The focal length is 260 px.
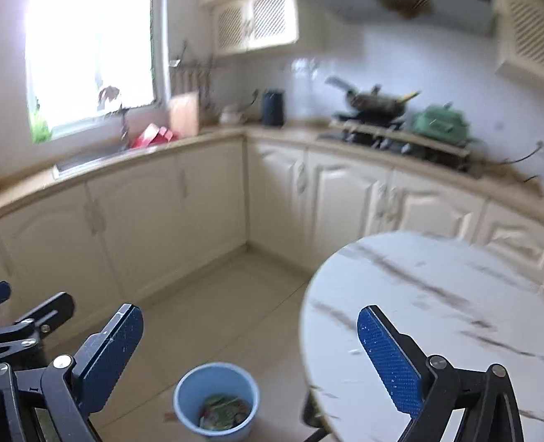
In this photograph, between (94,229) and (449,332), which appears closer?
(449,332)

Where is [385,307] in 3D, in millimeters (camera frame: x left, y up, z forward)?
(-164, -120, 327)

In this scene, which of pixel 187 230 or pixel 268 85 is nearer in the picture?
pixel 187 230

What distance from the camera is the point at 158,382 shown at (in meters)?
0.782

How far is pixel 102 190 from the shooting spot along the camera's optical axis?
832 mm

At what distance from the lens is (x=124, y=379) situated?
0.758 meters

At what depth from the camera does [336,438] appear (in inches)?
6.76

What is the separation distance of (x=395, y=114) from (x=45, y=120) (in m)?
1.817

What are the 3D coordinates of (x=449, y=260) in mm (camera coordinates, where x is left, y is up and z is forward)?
(-360, -73, 424)

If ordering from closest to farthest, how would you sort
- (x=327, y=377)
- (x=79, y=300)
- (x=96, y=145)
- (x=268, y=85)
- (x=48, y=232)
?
(x=327, y=377) → (x=48, y=232) → (x=79, y=300) → (x=96, y=145) → (x=268, y=85)

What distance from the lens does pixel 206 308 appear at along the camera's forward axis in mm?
1193

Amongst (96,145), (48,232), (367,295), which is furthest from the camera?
(96,145)

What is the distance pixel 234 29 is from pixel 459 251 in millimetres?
1767

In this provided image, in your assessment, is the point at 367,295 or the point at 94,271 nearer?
the point at 367,295

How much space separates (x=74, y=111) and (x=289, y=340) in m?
1.723

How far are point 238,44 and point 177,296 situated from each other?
5.291ft

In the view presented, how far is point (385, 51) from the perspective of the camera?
1137 mm

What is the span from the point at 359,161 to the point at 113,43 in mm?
1624

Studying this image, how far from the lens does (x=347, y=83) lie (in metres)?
1.367

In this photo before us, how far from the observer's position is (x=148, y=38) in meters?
1.280

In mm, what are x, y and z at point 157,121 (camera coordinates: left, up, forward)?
(693, 628, 1397)

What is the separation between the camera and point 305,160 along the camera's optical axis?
3.721ft

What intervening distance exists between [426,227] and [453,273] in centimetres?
54.1
